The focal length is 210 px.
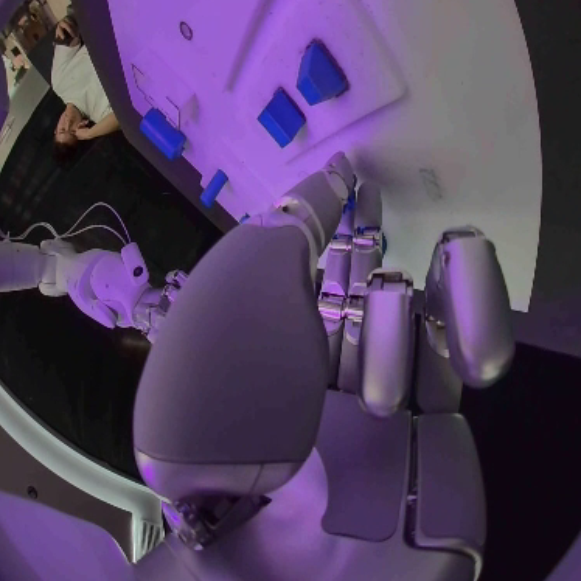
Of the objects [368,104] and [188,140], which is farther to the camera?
[188,140]

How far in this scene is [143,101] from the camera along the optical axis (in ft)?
0.678

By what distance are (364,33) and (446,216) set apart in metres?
0.098

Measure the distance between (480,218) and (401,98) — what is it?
7.4cm

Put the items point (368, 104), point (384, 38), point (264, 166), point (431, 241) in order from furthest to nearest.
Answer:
1. point (264, 166)
2. point (431, 241)
3. point (368, 104)
4. point (384, 38)

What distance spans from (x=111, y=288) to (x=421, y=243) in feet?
1.444

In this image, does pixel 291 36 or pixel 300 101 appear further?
pixel 300 101

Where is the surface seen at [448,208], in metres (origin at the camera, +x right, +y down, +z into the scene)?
(0.095, -0.037, 0.102)

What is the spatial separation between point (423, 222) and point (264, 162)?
14.0 cm

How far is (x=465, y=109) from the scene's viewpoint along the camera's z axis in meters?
0.056

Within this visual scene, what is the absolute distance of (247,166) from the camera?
0.204 m

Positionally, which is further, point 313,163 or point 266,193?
point 266,193

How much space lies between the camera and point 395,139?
0.090 meters

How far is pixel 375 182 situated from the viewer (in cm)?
12.3

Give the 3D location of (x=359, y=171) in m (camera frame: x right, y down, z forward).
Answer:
(0.045, -0.062, 0.124)

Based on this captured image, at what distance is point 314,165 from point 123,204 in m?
1.251

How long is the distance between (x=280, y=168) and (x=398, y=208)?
4.07 inches

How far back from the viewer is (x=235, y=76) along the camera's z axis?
0.367 ft

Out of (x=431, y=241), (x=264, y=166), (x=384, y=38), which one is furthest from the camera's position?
(x=264, y=166)

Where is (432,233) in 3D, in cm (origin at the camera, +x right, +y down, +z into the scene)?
(9.9, -3.0, 12.5)

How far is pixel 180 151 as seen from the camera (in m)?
0.251

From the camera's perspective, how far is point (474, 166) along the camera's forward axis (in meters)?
0.071

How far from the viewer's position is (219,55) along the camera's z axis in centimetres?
9.7
